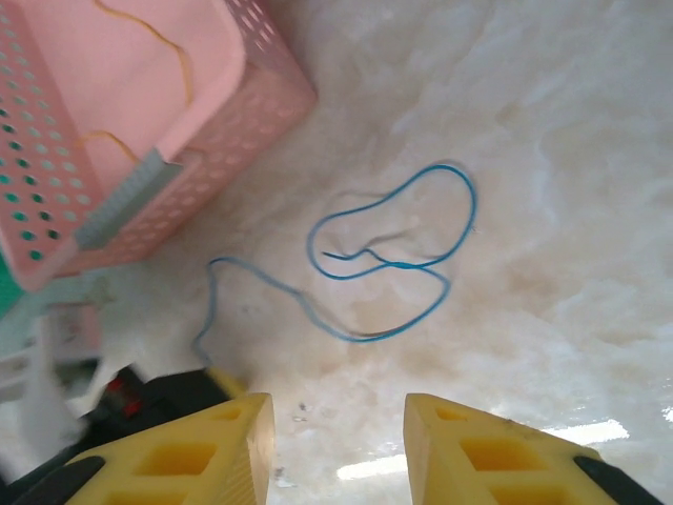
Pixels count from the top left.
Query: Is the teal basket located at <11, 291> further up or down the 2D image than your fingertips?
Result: Up.
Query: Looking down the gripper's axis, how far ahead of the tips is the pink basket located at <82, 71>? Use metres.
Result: 0.297 metres.
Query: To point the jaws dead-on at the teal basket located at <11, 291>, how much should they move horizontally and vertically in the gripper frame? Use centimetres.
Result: 29.3 centimetres left / 11.7 centimetres down.
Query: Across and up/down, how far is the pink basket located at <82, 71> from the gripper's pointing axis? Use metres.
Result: 0.206 metres left / 0.064 metres up.
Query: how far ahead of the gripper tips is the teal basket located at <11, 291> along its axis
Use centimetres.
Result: 25.1 centimetres.
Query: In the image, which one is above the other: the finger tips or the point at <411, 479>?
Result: The finger tips.
